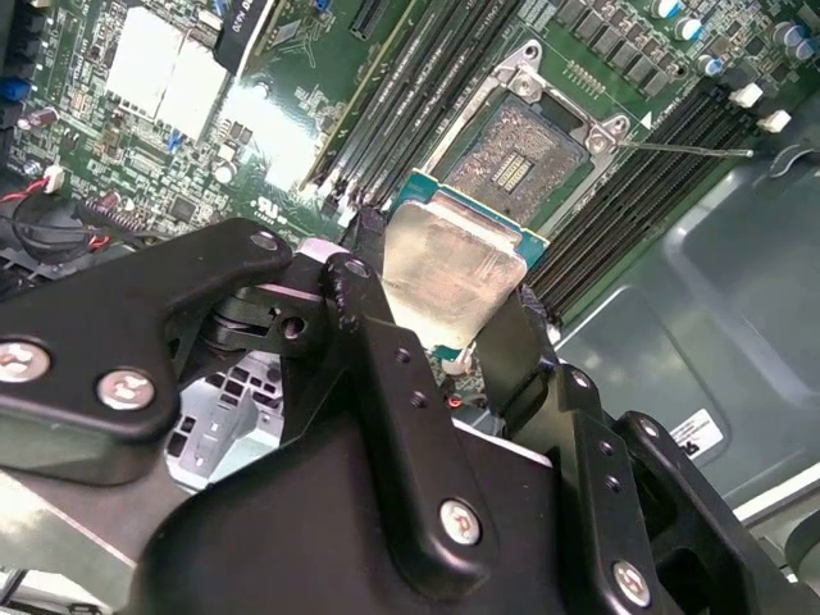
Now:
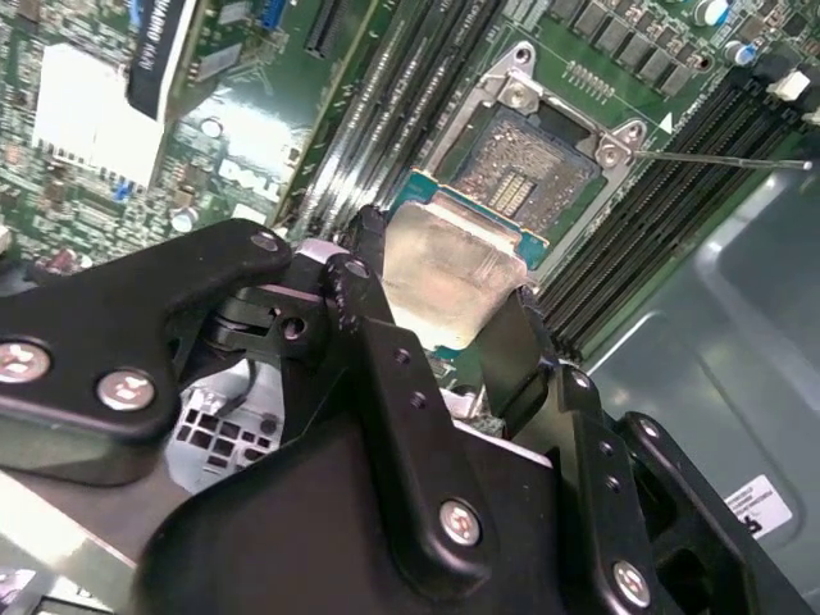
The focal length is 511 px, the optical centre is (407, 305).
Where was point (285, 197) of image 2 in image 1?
[321, 157]
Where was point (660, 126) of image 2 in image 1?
[641, 122]
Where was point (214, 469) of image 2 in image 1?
[226, 405]
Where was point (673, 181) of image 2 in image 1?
[649, 170]
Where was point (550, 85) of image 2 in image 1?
[552, 79]
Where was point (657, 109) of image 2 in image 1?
[640, 107]
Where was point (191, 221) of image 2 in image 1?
[231, 173]
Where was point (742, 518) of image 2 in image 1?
[686, 444]
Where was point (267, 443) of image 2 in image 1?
[273, 389]
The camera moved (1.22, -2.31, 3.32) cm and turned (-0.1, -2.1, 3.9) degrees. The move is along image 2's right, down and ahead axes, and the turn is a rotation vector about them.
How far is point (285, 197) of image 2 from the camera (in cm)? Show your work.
In image 1: (321, 157)
Lens distortion: small
Corrected for the turn = (321, 157) rotated by (0.1, 2.1, -3.9) degrees = (330, 162)
Parallax in x = 330 - 285 = 45 px
Pixels from centre = 330 - 407 = -77 px
Depth = (focal length × move right - pixels from centre × move ahead) / parallax = (511 × 1.22 - (-77) × 3.32) / 45 = (623.42 - (-255.64)) / 45 = 879.06 / 45 = 19.5 cm
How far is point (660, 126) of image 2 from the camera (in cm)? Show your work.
In image 1: (641, 122)
Lens distortion: small
Corrected for the turn = (641, 122) rotated by (0.1, 2.1, -3.9) degrees = (651, 101)
Parallax in y = 101 - 126 = -25 px
Pixels from centre = 101 - 305 = -204 px
Depth = (focal length × move down - pixels from centre × move ahead) / parallax = (511 × (-2.31) - (-204) × 3.32) / (-25) = (-1180.41 - (-677.28)) / (-25) = -503.13 / (-25) = 20.1 cm
